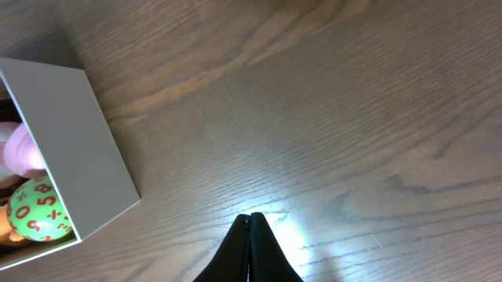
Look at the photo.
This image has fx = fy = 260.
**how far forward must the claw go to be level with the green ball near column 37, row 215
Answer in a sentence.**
Measured along the approach axis, the fingertips are short of the green ball near column 37, row 215 by 11.7 cm.

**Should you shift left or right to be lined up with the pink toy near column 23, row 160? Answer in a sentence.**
From the hand's current position, the pink toy near column 23, row 160 is to the left.

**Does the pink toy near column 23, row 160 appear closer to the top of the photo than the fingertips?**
Yes.

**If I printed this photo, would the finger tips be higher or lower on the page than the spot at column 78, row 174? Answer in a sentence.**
The finger tips are lower in the photo.

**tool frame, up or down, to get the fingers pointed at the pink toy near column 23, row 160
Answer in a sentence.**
In the end effector's frame, the vertical direction toward the pink toy near column 23, row 160 is down.

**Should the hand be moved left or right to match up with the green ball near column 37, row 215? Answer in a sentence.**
The green ball near column 37, row 215 lies to the gripper's left.

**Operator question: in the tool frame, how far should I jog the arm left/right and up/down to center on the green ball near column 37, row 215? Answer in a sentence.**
To center the green ball near column 37, row 215 on the tool axis, the gripper moves 20.5 cm to the left and 9.7 cm down.

